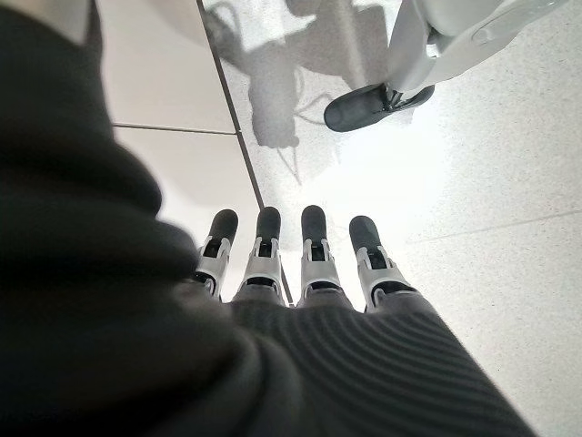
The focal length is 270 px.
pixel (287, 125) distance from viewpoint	19.9 inches
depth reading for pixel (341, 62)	18.1 inches
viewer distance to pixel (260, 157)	20.8 inches
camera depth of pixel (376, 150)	19.0 inches
